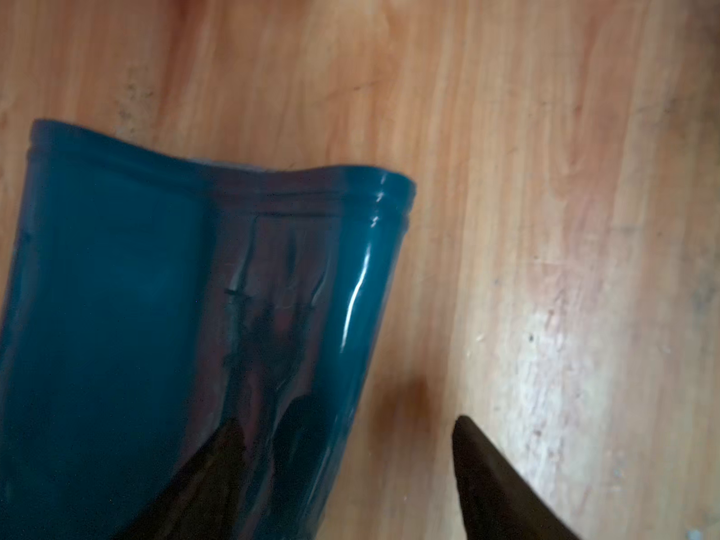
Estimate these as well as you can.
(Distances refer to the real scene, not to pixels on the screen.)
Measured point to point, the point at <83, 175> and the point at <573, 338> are 0.217 meters apart.
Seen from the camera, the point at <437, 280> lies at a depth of 0.119 meters.
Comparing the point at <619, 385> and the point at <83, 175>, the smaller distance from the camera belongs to the point at <619, 385>.
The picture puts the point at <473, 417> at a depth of 0.117 meters.
